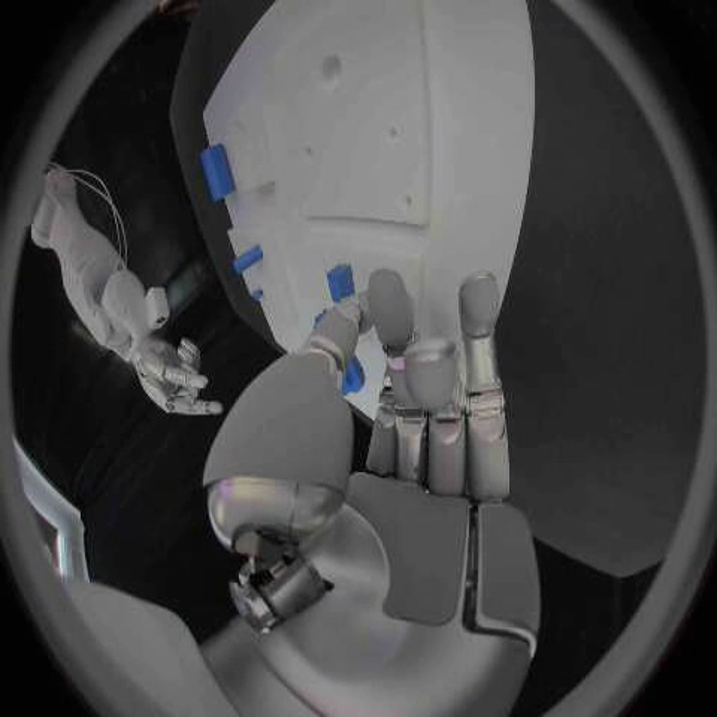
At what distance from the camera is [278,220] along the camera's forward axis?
190 mm

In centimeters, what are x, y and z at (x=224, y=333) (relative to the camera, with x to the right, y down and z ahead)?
(-84.3, -12.3, 108.9)

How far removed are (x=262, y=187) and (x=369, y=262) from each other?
0.149 m

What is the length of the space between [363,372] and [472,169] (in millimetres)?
208

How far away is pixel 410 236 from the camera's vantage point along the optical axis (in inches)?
4.77

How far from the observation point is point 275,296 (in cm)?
29.3

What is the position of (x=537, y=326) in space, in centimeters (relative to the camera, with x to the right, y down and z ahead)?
(11.1, -1.7, 10.1)

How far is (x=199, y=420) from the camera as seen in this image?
79.2cm

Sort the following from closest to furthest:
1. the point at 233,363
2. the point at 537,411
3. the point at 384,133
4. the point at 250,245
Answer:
the point at 384,133, the point at 537,411, the point at 250,245, the point at 233,363

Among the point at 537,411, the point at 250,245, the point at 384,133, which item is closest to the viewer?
the point at 384,133

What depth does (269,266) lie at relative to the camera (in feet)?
0.831

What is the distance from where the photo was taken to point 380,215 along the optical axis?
120 millimetres

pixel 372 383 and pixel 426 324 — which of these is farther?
pixel 372 383

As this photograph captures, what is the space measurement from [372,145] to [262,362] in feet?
3.173

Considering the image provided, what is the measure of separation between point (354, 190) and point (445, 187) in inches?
2.36

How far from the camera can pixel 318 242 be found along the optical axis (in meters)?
0.173

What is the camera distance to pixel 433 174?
0.091 m

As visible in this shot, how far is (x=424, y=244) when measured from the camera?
4.66 inches

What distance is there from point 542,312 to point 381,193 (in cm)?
11.6

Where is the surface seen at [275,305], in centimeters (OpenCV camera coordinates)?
(-14.0, -6.9, 31.0)

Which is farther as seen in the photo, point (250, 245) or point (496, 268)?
point (250, 245)

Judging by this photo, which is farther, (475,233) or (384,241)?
(384,241)

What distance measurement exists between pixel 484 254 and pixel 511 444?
0.503ft
